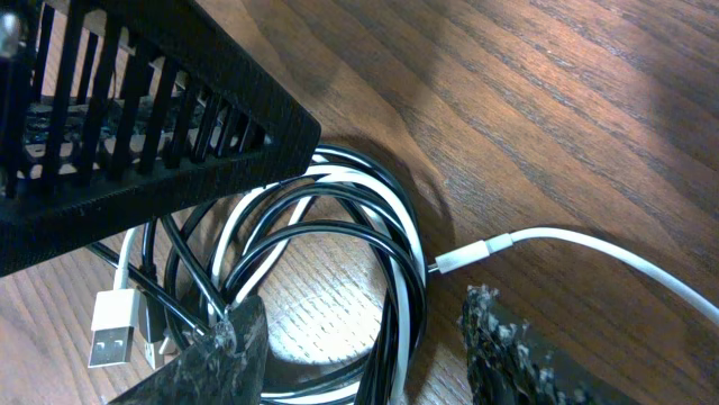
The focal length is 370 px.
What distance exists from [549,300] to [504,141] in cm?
5.4

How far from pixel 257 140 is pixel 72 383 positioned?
0.17 meters

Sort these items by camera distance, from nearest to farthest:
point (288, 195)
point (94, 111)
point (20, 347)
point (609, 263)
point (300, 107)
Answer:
point (94, 111) < point (300, 107) < point (609, 263) < point (288, 195) < point (20, 347)

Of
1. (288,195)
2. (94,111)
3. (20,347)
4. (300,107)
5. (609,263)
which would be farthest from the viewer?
(20,347)

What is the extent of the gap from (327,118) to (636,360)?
130 millimetres

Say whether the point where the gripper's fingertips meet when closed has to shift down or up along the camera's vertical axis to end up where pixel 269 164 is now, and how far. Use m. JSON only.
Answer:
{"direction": "up", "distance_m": 0.043}

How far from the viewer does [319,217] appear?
14.3 centimetres

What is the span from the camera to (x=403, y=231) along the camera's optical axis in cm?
12.2

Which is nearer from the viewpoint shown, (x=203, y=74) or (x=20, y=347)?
(x=203, y=74)

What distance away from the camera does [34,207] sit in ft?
0.19

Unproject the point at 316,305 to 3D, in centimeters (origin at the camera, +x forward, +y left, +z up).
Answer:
(13.8, 1.5, -4.0)

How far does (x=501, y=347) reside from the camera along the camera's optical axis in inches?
2.78

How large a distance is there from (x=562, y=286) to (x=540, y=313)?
0.01m

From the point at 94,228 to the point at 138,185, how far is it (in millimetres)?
11

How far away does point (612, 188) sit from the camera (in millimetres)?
112

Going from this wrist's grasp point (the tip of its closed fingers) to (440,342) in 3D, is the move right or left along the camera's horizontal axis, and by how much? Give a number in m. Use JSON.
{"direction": "right", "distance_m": 0.028}

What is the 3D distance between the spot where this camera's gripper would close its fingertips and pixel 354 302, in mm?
39

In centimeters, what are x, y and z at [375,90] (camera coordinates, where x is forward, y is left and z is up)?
(14.4, -0.8, 4.4)

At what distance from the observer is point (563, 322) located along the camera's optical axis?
0.11 metres

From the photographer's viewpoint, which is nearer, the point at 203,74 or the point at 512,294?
the point at 203,74

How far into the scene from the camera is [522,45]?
0.13 m

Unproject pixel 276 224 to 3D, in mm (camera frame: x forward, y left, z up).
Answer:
(148, 32, -10)

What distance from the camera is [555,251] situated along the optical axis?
11.5cm

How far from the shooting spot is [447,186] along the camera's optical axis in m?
0.13

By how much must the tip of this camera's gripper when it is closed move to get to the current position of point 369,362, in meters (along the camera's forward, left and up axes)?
(0.021, -0.004, -0.017)

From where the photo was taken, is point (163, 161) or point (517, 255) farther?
point (517, 255)

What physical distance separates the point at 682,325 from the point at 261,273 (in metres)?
0.14
